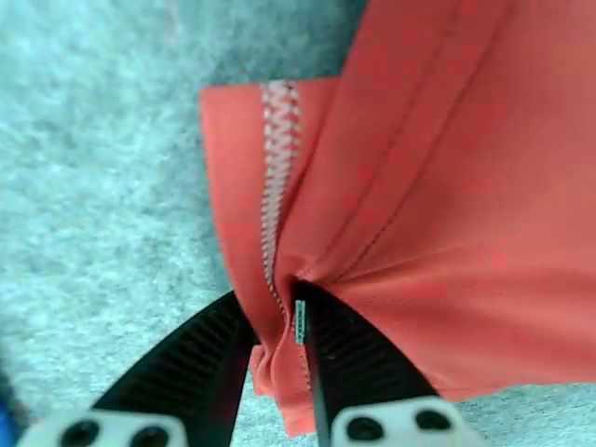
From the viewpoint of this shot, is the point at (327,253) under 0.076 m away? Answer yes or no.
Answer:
no
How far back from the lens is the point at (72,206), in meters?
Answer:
About 0.089 m.
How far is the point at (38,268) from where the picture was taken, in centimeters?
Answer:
Estimated at 10.2 cm.
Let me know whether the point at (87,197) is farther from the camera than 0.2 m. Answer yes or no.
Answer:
no
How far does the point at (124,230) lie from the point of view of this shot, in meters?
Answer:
Roughly 0.096 m from the viewpoint.
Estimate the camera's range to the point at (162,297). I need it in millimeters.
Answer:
It's roughly 115 mm from the lens.
